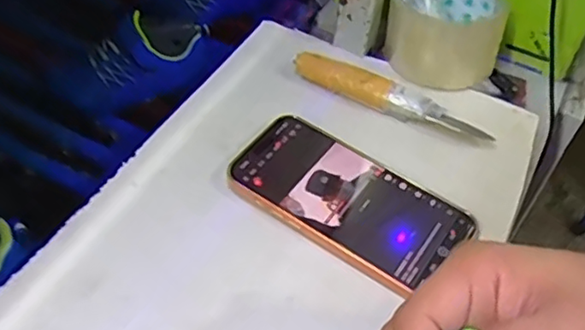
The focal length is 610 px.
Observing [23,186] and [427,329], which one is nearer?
[427,329]

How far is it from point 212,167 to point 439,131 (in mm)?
175

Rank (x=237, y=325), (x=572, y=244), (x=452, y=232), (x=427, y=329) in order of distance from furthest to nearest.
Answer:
(x=572, y=244) > (x=452, y=232) > (x=237, y=325) > (x=427, y=329)

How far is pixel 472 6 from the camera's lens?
1.728 ft

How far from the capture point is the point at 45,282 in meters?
0.37

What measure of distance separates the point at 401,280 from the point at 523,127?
0.608ft

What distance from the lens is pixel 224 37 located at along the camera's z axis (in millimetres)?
636

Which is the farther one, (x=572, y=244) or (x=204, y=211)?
(x=572, y=244)

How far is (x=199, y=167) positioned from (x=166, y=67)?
0.15m

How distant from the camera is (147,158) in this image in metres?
0.43

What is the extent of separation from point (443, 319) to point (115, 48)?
1.319ft

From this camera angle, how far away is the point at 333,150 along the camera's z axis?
1.456 feet

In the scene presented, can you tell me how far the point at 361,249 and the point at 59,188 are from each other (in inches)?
10.24

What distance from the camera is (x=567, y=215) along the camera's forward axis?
129.4 cm

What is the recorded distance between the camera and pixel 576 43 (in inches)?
20.65

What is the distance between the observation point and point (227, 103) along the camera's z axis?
47.4cm

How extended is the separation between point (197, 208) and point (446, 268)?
21.0cm

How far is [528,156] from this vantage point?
1.513 ft

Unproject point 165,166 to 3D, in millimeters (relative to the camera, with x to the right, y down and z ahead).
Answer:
(-90, 1, 433)

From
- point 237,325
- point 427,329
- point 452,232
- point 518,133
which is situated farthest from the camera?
point 518,133

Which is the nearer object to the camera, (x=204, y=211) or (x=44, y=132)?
(x=204, y=211)

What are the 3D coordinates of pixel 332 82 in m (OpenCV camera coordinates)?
(0.032, -0.066, 0.486)

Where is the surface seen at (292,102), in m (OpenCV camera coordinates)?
(0.000, -0.050, 0.487)
